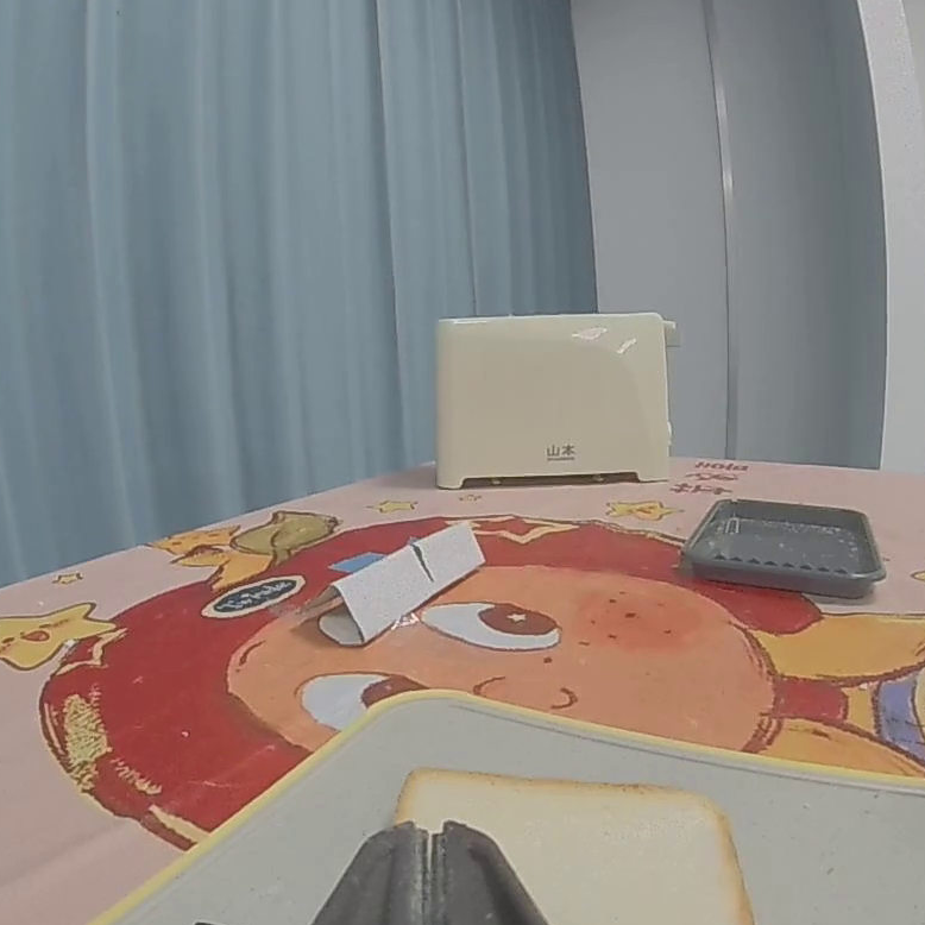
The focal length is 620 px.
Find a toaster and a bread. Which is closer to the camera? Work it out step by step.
Toaster: pixel (533, 392), depth ≈ 55.4 cm
Bread: pixel (628, 868), depth ≈ 11.4 cm
Comparison: 11.4 < 55.4
Answer: bread
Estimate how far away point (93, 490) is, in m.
0.90
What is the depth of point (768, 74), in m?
2.01
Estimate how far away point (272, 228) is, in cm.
113.2
